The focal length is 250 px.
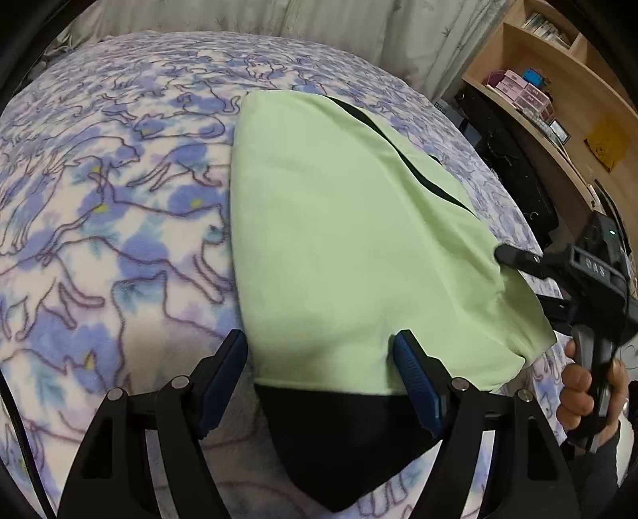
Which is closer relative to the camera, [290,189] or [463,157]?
[290,189]

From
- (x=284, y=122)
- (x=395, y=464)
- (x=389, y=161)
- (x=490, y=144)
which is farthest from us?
(x=490, y=144)

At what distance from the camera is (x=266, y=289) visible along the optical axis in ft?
0.385

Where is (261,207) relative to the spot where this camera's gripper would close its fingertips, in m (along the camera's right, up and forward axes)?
(-0.032, 0.071, 0.006)

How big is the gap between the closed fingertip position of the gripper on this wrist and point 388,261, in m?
0.057

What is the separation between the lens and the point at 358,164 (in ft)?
0.569

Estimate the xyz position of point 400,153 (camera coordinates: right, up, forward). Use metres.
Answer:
(0.084, 0.118, 0.219)

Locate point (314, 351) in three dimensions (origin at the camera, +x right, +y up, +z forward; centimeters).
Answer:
(-0.1, -3.6, 10.6)

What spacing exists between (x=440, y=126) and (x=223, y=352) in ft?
2.519

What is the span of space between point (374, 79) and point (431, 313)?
756 mm

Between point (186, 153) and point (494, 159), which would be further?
point (494, 159)

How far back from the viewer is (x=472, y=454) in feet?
0.129

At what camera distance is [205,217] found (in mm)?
164

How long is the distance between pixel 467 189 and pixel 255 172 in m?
0.419

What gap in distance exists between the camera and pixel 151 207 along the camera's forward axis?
5.93 inches

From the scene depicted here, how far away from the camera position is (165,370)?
0.106 metres

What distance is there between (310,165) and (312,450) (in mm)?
168

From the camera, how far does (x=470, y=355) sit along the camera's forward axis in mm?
142

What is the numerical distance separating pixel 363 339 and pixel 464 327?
0.094 m

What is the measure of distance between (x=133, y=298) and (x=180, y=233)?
56 mm

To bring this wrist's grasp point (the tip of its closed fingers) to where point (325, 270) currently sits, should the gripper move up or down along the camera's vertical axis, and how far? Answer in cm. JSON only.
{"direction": "up", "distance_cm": 3.5}

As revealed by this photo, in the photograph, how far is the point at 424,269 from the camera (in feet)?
0.481

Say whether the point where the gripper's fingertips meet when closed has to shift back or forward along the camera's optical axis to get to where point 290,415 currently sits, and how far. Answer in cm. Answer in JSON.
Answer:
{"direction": "back", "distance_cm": 3.1}

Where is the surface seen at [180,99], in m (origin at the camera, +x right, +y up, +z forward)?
(-0.181, 0.225, 0.226)

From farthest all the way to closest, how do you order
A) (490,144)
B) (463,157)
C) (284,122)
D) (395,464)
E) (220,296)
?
(490,144) > (463,157) > (284,122) > (220,296) > (395,464)

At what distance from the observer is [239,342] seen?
0.331 feet

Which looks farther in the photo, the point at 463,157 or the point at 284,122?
the point at 463,157
